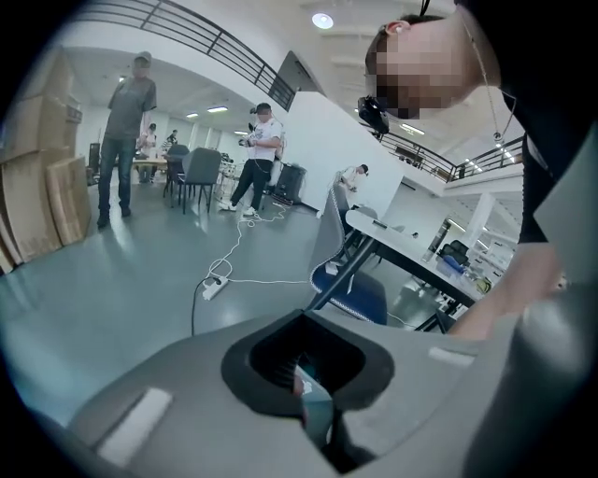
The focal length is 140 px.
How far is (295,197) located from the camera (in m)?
3.699

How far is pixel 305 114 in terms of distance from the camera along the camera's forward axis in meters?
3.314

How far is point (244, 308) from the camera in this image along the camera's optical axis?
772 millimetres

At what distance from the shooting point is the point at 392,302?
1342 millimetres

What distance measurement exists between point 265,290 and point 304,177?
11.517 ft

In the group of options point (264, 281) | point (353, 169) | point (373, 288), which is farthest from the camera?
point (353, 169)

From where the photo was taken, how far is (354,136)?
2982 millimetres

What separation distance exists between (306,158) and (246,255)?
11.713 feet

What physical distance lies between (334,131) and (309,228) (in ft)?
9.328

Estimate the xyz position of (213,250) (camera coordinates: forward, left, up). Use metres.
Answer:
(1.099, 0.745, -0.082)

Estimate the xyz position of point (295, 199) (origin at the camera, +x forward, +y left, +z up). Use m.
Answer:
(3.739, 0.131, 1.135)

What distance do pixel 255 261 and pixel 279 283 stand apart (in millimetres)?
301

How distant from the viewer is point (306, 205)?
421.1cm

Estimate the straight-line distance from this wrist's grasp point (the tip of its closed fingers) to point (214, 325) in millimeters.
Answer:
776

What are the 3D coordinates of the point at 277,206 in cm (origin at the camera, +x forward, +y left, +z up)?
(311.4, 50.9, 77.5)

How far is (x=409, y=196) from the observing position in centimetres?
436.8

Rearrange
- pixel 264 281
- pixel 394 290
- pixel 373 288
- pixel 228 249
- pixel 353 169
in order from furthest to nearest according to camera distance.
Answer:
pixel 353 169, pixel 394 290, pixel 228 249, pixel 264 281, pixel 373 288

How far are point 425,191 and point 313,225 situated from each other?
15.655 feet

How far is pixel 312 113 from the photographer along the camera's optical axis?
3.219m

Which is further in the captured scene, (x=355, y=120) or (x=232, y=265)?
(x=355, y=120)

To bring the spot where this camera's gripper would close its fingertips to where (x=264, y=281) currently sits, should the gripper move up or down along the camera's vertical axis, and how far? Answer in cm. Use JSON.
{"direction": "down", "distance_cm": 25.4}

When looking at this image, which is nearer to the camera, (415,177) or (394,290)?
(394,290)

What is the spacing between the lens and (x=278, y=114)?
337.7 centimetres

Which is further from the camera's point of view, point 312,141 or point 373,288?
point 312,141

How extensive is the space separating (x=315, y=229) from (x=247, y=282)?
6.015ft

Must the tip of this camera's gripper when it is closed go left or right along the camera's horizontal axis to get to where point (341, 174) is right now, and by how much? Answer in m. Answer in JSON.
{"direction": "right", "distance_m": 1.064}

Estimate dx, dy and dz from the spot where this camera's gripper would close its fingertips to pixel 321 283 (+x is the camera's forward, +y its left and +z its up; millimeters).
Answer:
(467, -82, -125)
